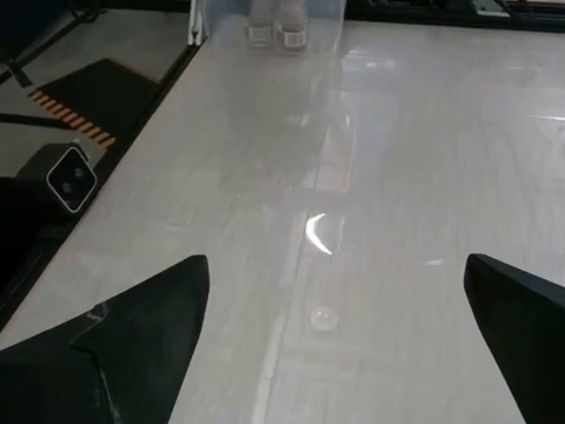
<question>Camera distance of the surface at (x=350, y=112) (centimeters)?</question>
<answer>42.7 centimeters</answer>
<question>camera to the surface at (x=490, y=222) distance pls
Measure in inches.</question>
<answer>12.3 inches</answer>
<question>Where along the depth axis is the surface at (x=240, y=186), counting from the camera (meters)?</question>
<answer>0.357 meters</answer>
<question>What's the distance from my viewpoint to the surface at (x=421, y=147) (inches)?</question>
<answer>15.0 inches</answer>
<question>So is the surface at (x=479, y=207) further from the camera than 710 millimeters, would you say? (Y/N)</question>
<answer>N</answer>
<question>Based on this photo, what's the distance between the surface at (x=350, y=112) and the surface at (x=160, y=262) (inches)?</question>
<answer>10.1 inches</answer>
